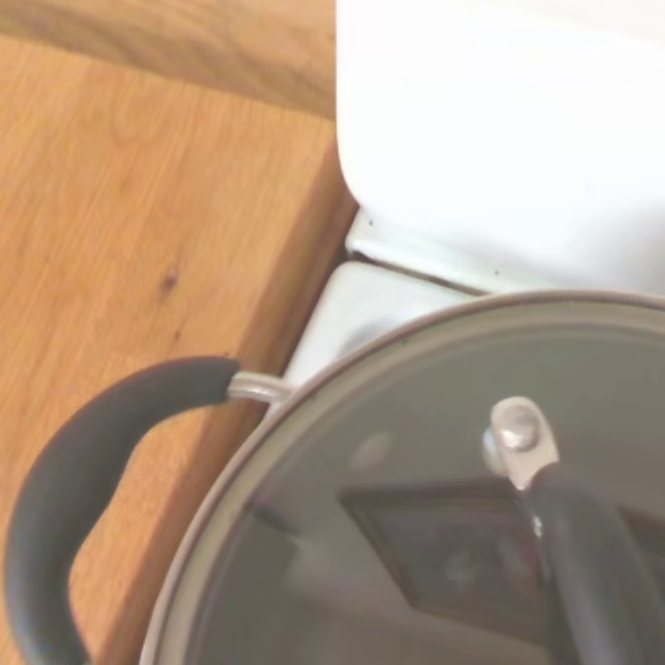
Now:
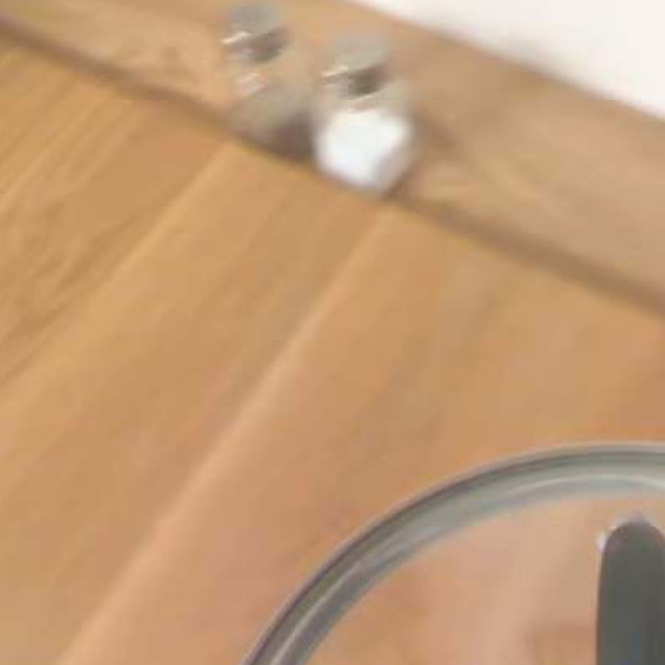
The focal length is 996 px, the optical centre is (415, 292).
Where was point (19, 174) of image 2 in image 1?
out of view
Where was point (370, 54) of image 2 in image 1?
out of view
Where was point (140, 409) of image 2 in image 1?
out of view
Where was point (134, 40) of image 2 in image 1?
out of view
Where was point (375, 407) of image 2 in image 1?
out of view
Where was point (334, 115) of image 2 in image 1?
out of view
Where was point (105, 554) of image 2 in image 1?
out of view
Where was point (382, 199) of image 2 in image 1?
out of view
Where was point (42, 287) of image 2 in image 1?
out of view
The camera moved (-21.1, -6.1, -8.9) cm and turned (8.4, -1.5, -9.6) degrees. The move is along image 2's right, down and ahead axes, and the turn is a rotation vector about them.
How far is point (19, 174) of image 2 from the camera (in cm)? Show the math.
Same point in image 1: out of view, so can't triangulate
Depth ~ 54.7 cm
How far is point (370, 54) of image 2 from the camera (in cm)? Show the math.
Same point in image 1: out of view, so can't triangulate
Depth ~ 50.4 cm
